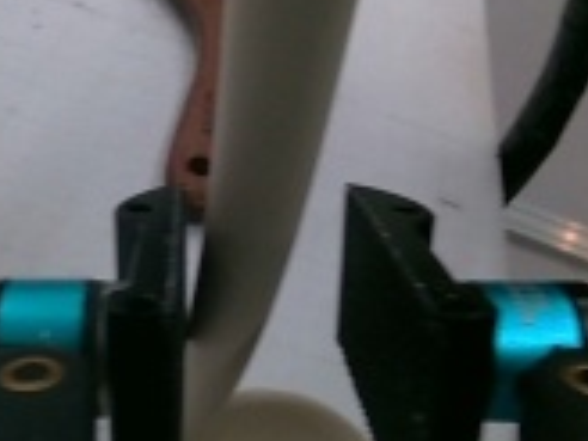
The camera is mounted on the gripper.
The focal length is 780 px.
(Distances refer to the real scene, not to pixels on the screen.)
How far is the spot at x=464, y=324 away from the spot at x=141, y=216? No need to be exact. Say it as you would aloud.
Four centimetres
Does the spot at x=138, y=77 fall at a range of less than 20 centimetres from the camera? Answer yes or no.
No
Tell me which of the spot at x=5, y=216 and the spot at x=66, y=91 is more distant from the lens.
The spot at x=66, y=91
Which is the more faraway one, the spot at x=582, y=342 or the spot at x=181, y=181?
The spot at x=181, y=181
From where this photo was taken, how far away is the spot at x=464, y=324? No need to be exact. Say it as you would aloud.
Eight centimetres
